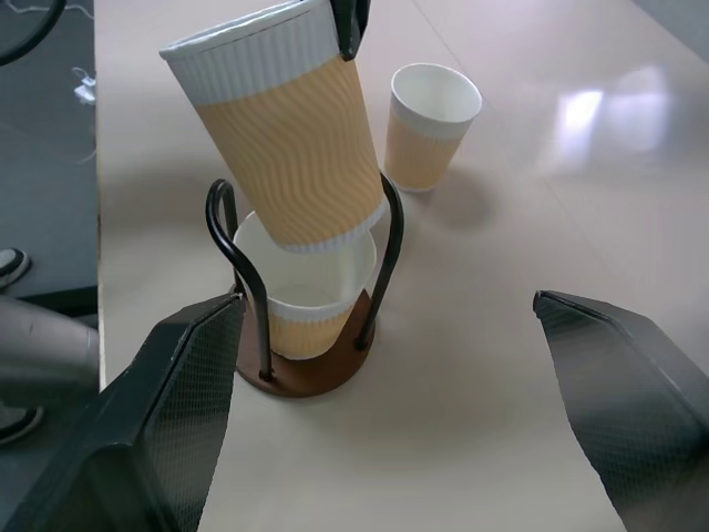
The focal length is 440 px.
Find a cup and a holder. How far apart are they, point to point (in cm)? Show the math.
Cup: pixel (437, 102), depth ≈ 36.0 cm
Holder: pixel (277, 376), depth ≈ 27.8 cm
Difference across the image ≈ 23.6 cm
Depth difference = 36.0 - 27.8 = 8.2 cm
Straight-line distance = sqrt(difference across the image^2 + depth difference^2) = sqrt(23.6^2 + 8.2^2) = 25.0 cm
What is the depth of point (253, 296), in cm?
20.2
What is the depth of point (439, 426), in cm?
28.1
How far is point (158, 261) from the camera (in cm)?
32.0
